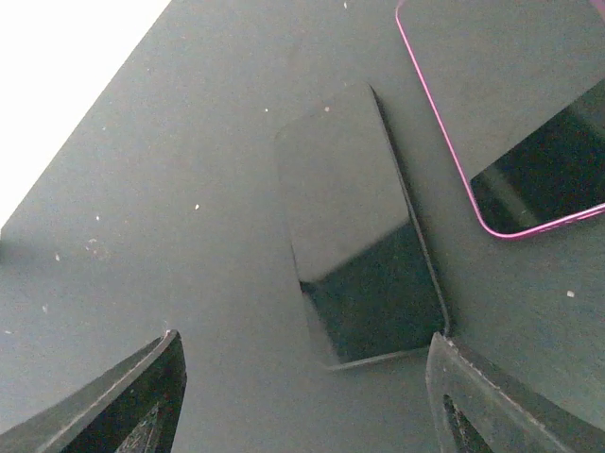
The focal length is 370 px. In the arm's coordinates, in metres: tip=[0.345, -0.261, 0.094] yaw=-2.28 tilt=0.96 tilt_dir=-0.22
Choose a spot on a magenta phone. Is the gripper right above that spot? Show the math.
Magenta phone: at (511, 71)
Going straight down, the gripper lands at: (414, 362)
Offset right in the picture: about 0.059 m
Offset up in the picture: about 0.118 m
Picture right, in the arm's axes = (cos(yaw), sin(yaw)) = (cos(-2.28), sin(-2.28)) = (-0.651, -0.759)
Picture up, in the arm's axes = (-sin(yaw), cos(yaw)) = (0.759, -0.651)
Move = offset right * picture right + offset up * picture up = 0.059 * (-0.651, -0.759) + 0.118 * (0.759, -0.651) = (0.051, -0.122) m
Target = tip + move = (0.345, -0.261) + (0.051, -0.122) = (0.396, -0.383) m
Distance to move = sqrt(0.051^2 + (-0.122)^2) = 0.132 m
Lined up (within 0.02 m)? 0.132 >= 0.02, so no
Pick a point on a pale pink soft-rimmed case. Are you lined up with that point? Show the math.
Pale pink soft-rimmed case: at (582, 214)
Going straight down, the gripper lands at: (414, 362)
Offset right in the picture: about 0.070 m
Offset up in the picture: about 0.049 m
Picture right, in the arm's axes = (cos(yaw), sin(yaw)) = (cos(-2.28), sin(-2.28)) = (-0.651, -0.759)
Picture up, in the arm's axes = (-sin(yaw), cos(yaw)) = (0.759, -0.651)
Move = offset right * picture right + offset up * picture up = 0.070 * (-0.651, -0.759) + 0.049 * (0.759, -0.651) = (-0.008, -0.085) m
Target = tip + move = (0.345, -0.261) + (-0.008, -0.085) = (0.337, -0.346) m
Distance to move = sqrt((-0.008)^2 + (-0.085)^2) = 0.085 m
Lined up (within 0.02 m)? 0.085 >= 0.02, so no
